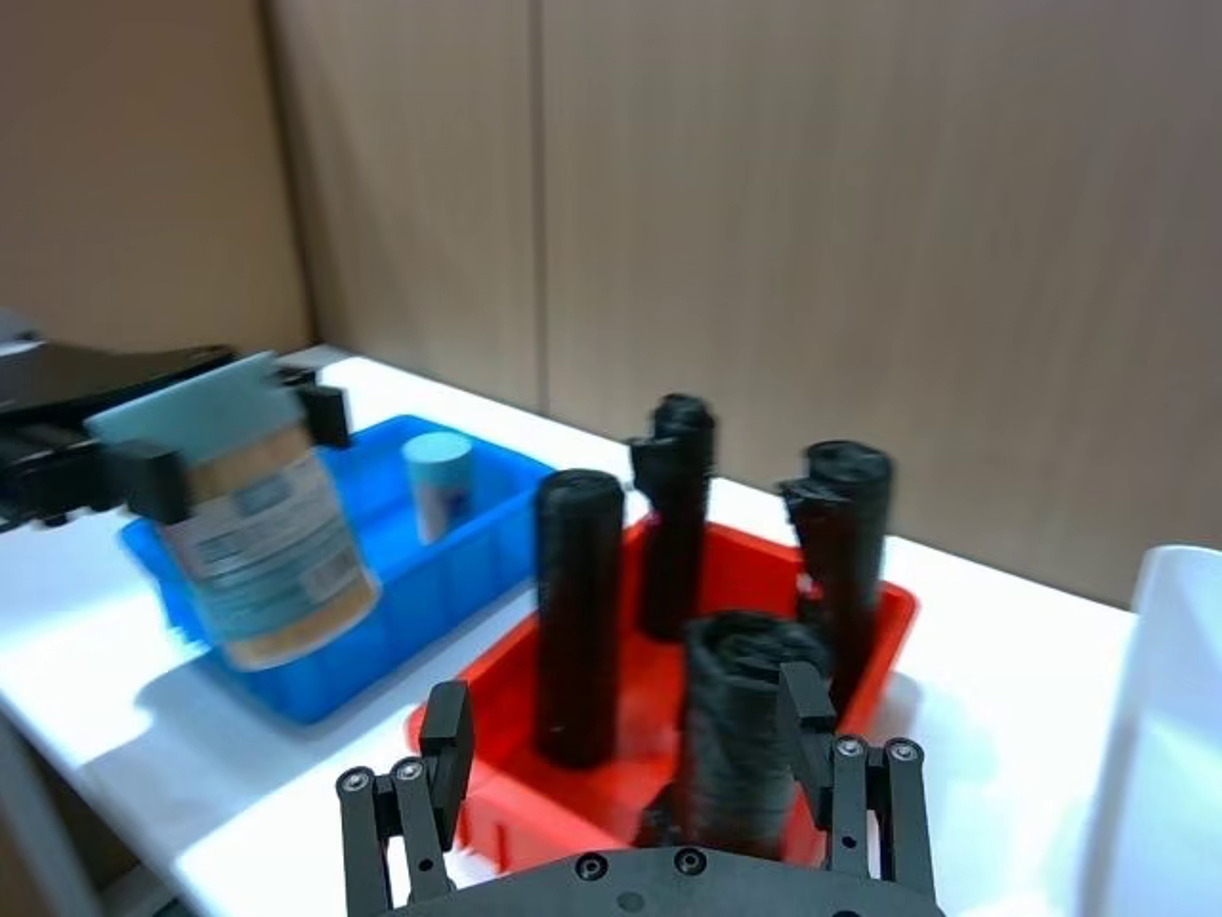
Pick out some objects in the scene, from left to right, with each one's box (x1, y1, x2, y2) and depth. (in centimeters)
blue plastic bin: [122, 416, 552, 724], 46.7 cm
red plastic bin: [458, 523, 916, 871], 29.8 cm
black plastic-wrapped cylinder: [535, 470, 624, 768], 33.0 cm
black plastic-wrapped cylinder: [628, 394, 716, 642], 42.9 cm
black plastic-wrapped cylinder: [670, 611, 829, 860], 25.1 cm
black plastic-wrapped cylinder: [781, 441, 894, 713], 36.6 cm
white plastic container: [1079, 546, 1222, 917], 37.4 cm

